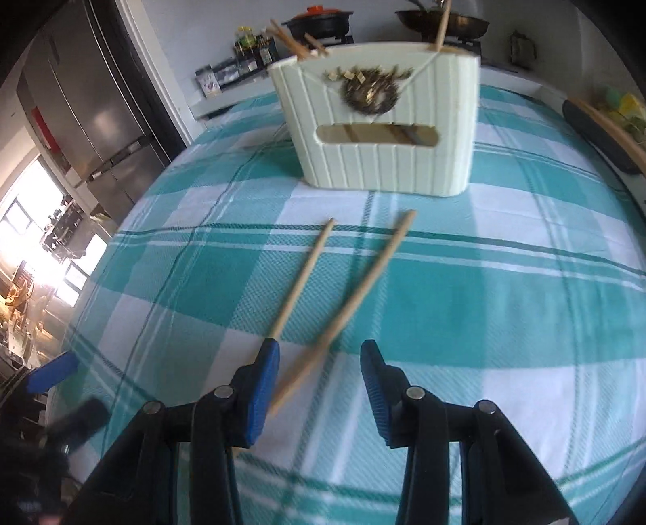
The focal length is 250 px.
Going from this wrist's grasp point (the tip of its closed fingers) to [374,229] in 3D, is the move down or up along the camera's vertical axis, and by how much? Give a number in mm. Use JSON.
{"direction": "up", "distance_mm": 74}

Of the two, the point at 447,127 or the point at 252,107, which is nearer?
the point at 447,127

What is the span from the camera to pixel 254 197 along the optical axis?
246 millimetres

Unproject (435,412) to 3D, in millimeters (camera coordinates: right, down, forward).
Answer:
(36, 41, 62)

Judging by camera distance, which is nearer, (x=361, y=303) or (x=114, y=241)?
(x=361, y=303)

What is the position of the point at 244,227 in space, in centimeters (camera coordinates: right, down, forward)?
(-6.9, -4.8, 22.1)

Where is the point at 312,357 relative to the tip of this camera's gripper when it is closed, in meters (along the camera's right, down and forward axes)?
(-0.004, 0.009, 0.009)

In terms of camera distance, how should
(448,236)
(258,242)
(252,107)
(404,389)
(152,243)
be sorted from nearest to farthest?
1. (404,389)
2. (448,236)
3. (258,242)
4. (152,243)
5. (252,107)

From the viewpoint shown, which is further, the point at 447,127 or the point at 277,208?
the point at 277,208

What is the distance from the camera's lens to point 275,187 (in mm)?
247

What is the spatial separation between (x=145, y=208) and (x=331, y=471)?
423 mm

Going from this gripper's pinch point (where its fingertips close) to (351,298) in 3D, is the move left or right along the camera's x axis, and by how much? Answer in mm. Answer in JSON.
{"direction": "right", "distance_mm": 20}

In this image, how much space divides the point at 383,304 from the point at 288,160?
218mm

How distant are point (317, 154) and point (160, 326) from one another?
0.201 m

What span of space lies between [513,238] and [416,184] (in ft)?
0.309

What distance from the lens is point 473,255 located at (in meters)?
0.151

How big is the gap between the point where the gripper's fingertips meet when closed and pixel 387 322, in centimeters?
4.3

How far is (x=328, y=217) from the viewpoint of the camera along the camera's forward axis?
203mm

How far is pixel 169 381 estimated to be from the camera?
15.1 cm

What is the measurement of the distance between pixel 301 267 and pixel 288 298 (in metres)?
0.027

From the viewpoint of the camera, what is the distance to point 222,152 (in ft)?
1.162

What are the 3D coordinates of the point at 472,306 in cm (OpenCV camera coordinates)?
(9.7, 1.7, 13.3)

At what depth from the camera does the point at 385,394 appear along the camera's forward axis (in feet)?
0.247

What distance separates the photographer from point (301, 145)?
19.1 centimetres

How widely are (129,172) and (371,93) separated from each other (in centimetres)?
113.3

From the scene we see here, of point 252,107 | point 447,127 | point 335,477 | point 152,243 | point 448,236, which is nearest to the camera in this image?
point 335,477

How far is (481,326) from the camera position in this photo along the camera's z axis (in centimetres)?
12.5
